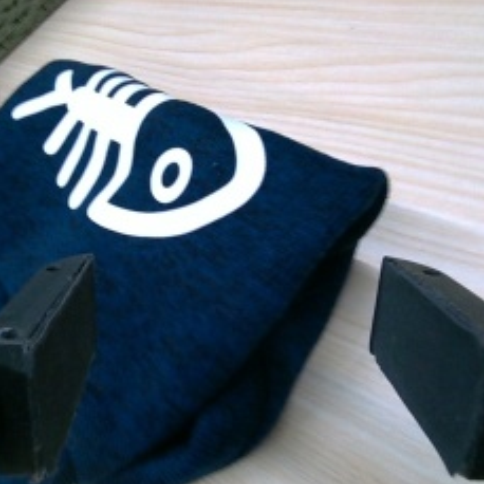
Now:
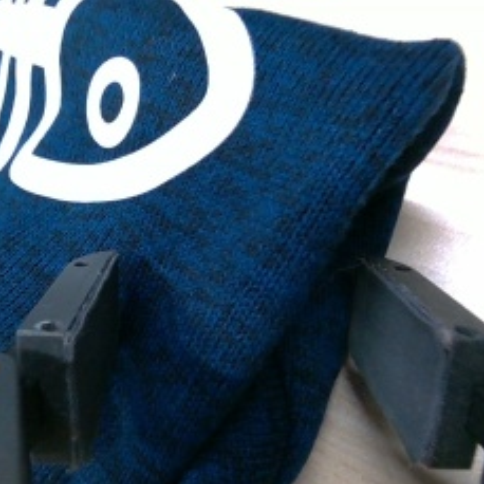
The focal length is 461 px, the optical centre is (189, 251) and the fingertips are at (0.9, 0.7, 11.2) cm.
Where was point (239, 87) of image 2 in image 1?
[255, 177]
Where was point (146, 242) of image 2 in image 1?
[181, 264]
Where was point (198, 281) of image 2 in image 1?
[218, 290]
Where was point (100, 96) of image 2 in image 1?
[162, 170]
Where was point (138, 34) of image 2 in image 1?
[194, 136]
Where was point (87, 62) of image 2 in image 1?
[155, 147]
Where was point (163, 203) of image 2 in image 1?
[195, 240]
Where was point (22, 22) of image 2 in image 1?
[104, 108]
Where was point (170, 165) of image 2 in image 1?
[203, 218]
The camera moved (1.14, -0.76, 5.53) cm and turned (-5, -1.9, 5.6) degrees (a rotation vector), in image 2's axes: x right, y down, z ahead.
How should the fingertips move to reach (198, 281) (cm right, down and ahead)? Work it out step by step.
In image 1: (218, 290)
Lens distortion: small
Without the rotation = (218, 290) rotated by (5, 1.9, -5.6) degrees = (235, 246)
Parallax in x = 235 - 198 = 37 px
Pixels from centre = 235 - 189 = 46 px
Depth = (focal length · move right - pixels from centre · move ahead) / parallax = (461 · 1.14 - 46 · 5.53) / 37 = (525.54 - 254.38) / 37 = 271.16 / 37 = 7.3 cm
Right of the camera = (x - centre x) · depth / focal length = (198 - 189) · 7.3 / 461 = 0.1 cm
Down from the camera = (y - centre y) · depth / focal length = (281 - 251) · 7.3 / 461 = 0.5 cm
From the fingertips = (right, down, depth) - fingertips = (0.1, 0.5, 7.3) - (0.9, 0.7, 11.2) = (-0.8, -0.2, -3.9) cm
Between the fingers? maybe
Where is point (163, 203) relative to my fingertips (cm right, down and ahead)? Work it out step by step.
In image 1: (195, 240)
Lens distortion: small
Without the rotation = (195, 240) rotated by (5, 1.9, -5.6) degrees = (207, 198)
Parallax in x = 207 - 163 = 44 px
Pixels from centre = 207 - 189 = 18 px
Depth = (focal length · move right - pixels from centre · move ahead) / parallax = (461 · 1.14 - 18 · 5.53) / 44 = (525.54 - 99.54) / 44 = 426 / 44 = 9.7 cm
Right of the camera = (x - centre x) · depth / focal length = (163 - 189) · 9.7 / 461 = -0.5 cm
Down from the camera = (y - centre y) · depth / focal length = (203 - 251) · 9.7 / 461 = -1.0 cm
From the fingertips = (right, down, depth) - fingertips = (-0.5, -1.0, 9.7) - (0.9, 0.7, 11.2) = (-1.4, -1.7, -1.5) cm
Between the fingers? no
